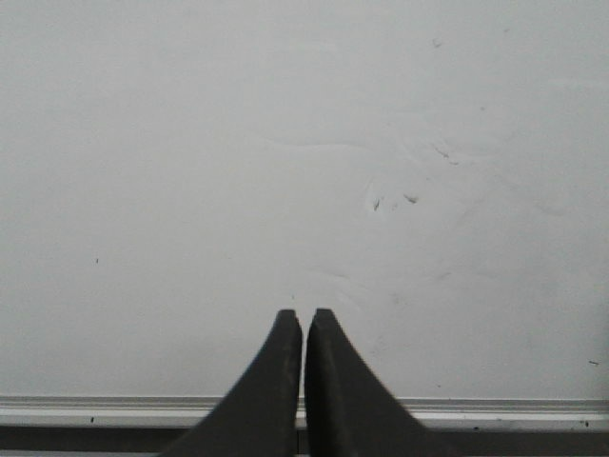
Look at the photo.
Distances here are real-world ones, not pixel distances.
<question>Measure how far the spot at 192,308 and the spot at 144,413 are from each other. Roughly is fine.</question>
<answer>Around 8 cm</answer>
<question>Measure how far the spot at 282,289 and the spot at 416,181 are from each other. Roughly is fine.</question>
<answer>Around 9 cm</answer>
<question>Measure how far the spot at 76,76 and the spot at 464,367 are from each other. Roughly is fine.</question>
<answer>Around 26 cm</answer>
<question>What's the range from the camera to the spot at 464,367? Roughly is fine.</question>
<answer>Around 27 cm</answer>
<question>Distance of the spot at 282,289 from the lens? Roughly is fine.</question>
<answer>Around 26 cm</answer>
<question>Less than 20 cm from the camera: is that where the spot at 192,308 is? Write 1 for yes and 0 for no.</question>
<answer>0</answer>
